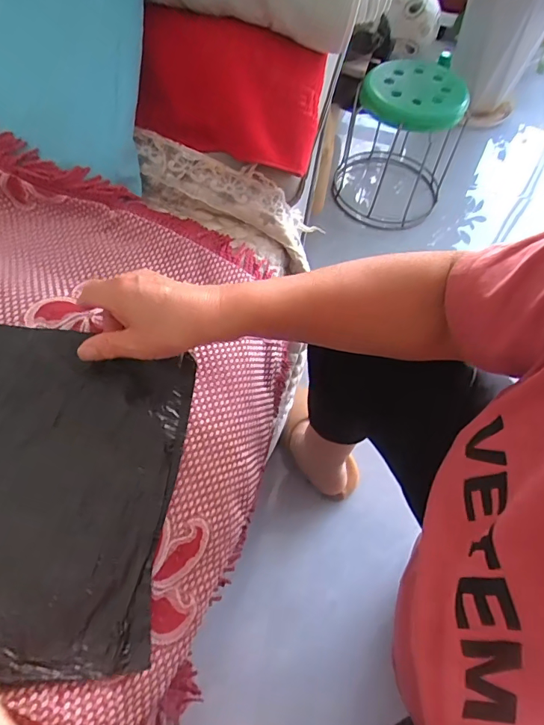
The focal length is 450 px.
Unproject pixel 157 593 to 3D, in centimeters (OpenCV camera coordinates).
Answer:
(-9.1, 18.3, 35.8)

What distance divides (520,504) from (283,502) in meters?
0.590

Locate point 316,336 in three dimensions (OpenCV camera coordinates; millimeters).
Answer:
(38, -22, 388)

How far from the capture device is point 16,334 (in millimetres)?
392

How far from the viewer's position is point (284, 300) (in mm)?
356

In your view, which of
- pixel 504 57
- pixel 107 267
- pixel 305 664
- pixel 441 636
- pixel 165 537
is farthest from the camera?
pixel 504 57

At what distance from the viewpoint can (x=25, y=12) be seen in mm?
463

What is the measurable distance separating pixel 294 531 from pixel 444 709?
55.9 centimetres

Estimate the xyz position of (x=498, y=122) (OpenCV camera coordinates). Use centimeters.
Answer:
(79.5, -84.5, 159.1)

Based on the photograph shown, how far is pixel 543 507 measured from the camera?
0.255 metres

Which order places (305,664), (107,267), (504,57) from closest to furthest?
(107,267) < (305,664) < (504,57)

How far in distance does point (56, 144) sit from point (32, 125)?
31 mm

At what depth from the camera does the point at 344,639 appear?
30.15 inches

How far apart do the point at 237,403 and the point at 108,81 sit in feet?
1.246

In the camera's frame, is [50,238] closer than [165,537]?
No

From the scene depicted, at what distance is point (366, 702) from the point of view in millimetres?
719

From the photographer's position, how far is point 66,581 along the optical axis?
0.338 meters

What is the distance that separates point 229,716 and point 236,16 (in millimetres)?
947

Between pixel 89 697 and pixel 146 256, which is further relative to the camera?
pixel 146 256

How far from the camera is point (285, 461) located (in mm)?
824

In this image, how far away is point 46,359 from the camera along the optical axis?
0.392m

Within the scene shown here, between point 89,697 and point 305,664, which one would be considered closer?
point 89,697

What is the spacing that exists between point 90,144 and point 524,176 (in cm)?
220.5
